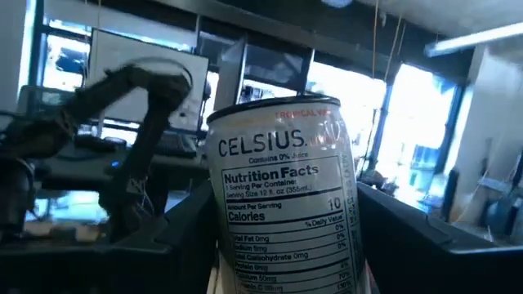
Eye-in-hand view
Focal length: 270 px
Aligning with the white can at (279, 141). Lateral correction? Vertical correction? Measure in m.
Answer:
0.007 m to the left, 0.029 m up
What's the depth to the white can at (279, 141)? Measure in m.
Answer:
about 0.080 m
